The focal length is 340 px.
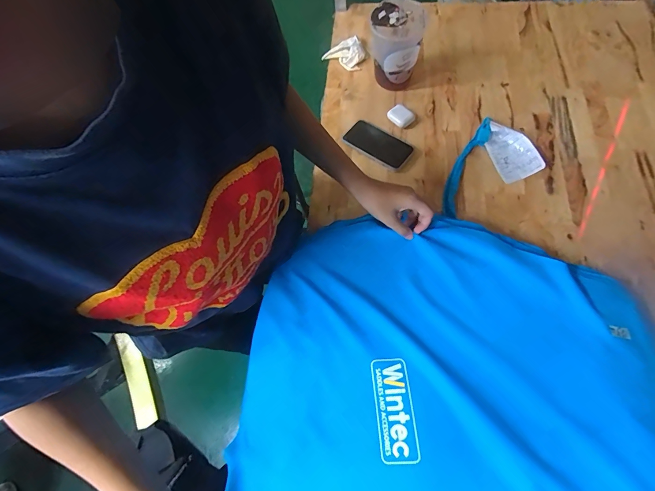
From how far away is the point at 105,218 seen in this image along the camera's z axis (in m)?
0.222

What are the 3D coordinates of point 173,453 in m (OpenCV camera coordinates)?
(-0.269, 0.363, 0.598)

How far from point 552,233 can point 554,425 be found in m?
0.328

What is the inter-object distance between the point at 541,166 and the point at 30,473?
1.883 meters

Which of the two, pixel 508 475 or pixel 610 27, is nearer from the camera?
pixel 508 475

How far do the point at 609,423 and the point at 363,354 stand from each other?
32.4cm

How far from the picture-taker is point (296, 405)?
0.482 meters

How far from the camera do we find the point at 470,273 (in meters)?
0.533

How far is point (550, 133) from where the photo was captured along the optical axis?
2.310 ft

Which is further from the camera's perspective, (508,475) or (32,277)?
(508,475)

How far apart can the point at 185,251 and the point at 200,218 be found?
0.030 meters

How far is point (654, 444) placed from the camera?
426mm

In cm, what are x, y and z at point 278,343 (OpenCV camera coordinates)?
(-7.5, 15.1, 52.6)

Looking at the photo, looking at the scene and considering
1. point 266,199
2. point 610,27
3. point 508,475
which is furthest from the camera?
point 610,27

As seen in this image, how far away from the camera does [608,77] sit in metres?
0.760

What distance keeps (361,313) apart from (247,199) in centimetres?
28.7

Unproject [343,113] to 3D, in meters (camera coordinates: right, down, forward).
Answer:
(0.037, -0.299, 0.776)

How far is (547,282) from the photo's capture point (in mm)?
517

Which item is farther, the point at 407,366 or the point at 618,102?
the point at 618,102

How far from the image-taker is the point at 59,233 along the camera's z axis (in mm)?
208

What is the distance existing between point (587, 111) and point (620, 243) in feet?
1.022

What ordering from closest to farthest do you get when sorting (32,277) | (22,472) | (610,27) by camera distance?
(32,277) < (610,27) < (22,472)

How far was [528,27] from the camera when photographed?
830 mm
